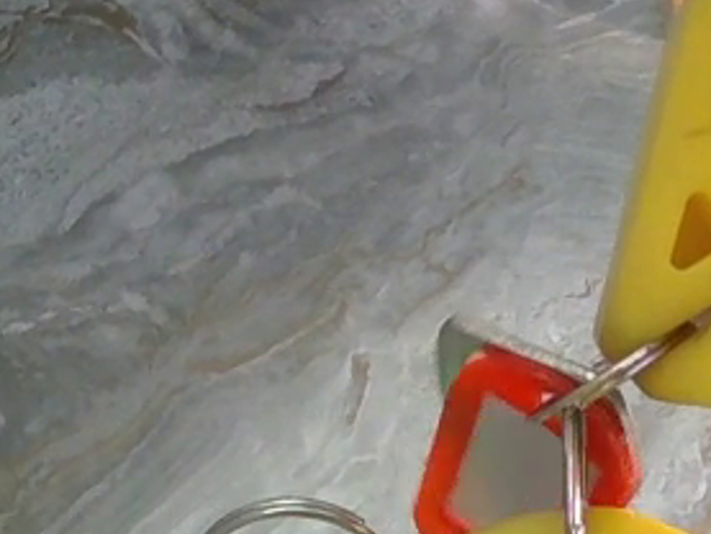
1. Is pixel (524, 139) at less than 60 centimetres from the camera? (Y/N)
Y.
2. What's the length of the vector from pixel (268, 430) to pixel (196, 8) in centimeters? Reply in plain English.
Looks like 17.2 centimetres.
3. What's the camera's distance to pixel (268, 430) in centimeters? Reply in plain English.
I'd estimate 30.5 centimetres.
4. Which has the larger depth value, pixel (196, 8) or pixel (709, 37)? Reply in plain English.
That's pixel (196, 8).
5. Taking depth into account, what's the distance between pixel (627, 155) and pixel (594, 209) in centimeters? Reply in plain English.
Roughly 3.4 centimetres.
6. Could you tell me how far apart pixel (524, 139) and pixel (709, 37) really are in centimeters? Reply in plain English.
Straight line: 30.9 centimetres.
7. What is the depth value of pixel (594, 209) in centimeters? Reply in plain English.
It's 36.8 centimetres away.
8. what depth is pixel (627, 155) at
I need it in centimeters. Reply in plain English.
Close to 38.6 centimetres.
